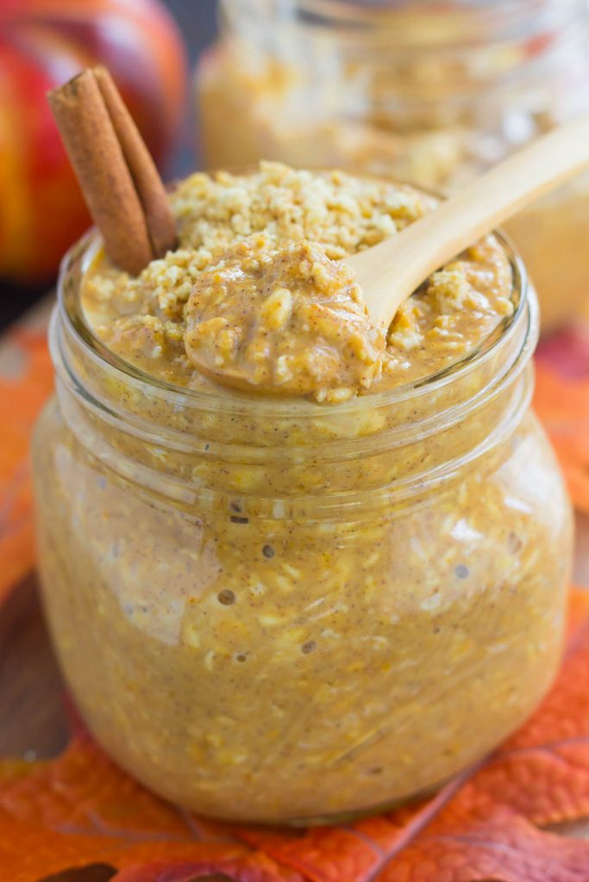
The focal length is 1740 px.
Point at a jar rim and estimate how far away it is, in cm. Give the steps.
Position in the image: (280, 404)
Opposite edges: (75, 337), (527, 337)
Size in the image = 527 - 75 = 452 px
Actual size ≈ 7.7 cm
Depth = focal length × actual size / size in the image = 1740 × 7.7 / 452 = 29.6 cm
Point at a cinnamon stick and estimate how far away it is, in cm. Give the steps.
Position in the image: (113, 170)
Opposite edges: (78, 75), (148, 262)
Size in the image = √((148 - 78)² + (262 - 75)²) = 200 px
Actual size ≈ 3.7 cm
Depth = focal length × actual size / size in the image = 1740 × 3.7 / 200 = 32.2 cm
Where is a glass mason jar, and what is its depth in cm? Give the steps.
Position in the image: (298, 573)
Opposite edges: (42, 550), (563, 599)
Size in the image = √((563 - 42)² + (599 - 550)²) = 523 px
Actual size ≈ 9.3 cm
Depth = focal length × actual size / size in the image = 1740 × 9.3 / 523 = 30.9 cm
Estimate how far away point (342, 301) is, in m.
0.285
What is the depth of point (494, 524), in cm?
31.4
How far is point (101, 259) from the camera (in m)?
0.328
